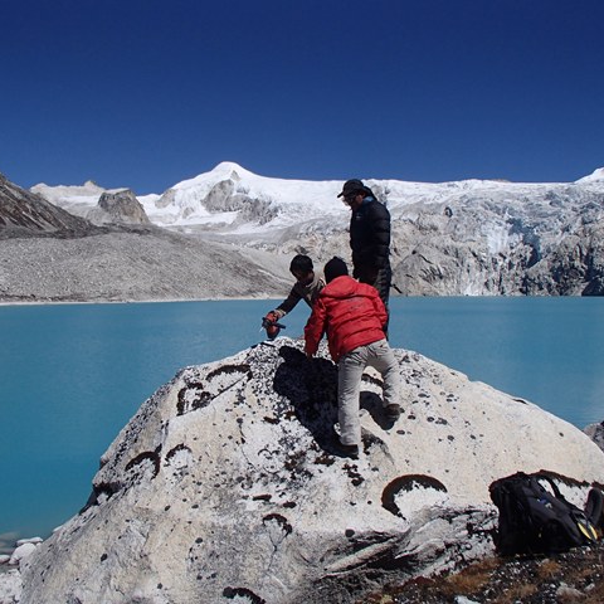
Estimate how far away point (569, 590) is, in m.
4.867
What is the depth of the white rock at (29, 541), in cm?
840.6
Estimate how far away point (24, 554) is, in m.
8.000
